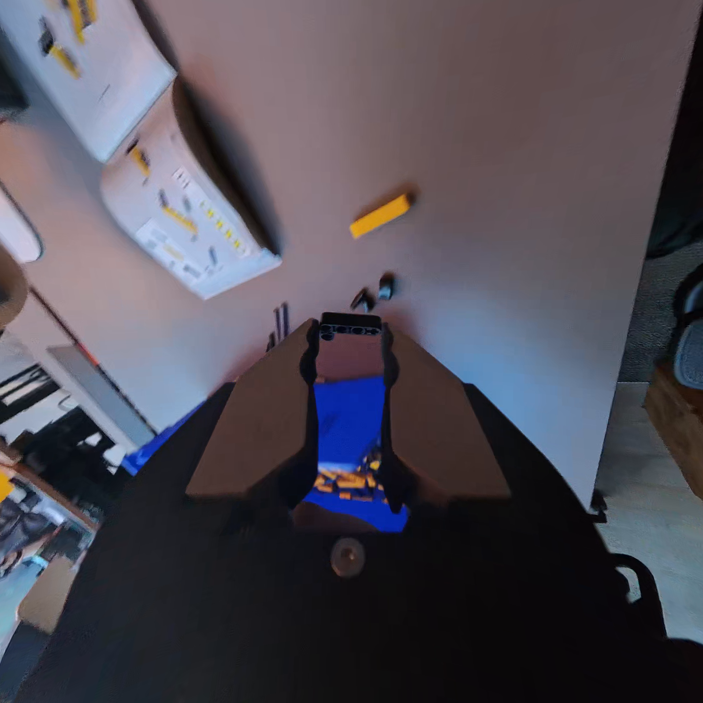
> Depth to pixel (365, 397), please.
Approx. 227 millimetres
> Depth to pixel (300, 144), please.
Approx. 176 millimetres
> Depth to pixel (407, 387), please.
Approx. 92 millimetres
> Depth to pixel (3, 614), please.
Approx. 2118 millimetres
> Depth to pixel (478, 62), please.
Approx. 132 millimetres
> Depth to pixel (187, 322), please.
Approx. 305 millimetres
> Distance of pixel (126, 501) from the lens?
Approx. 62 millimetres
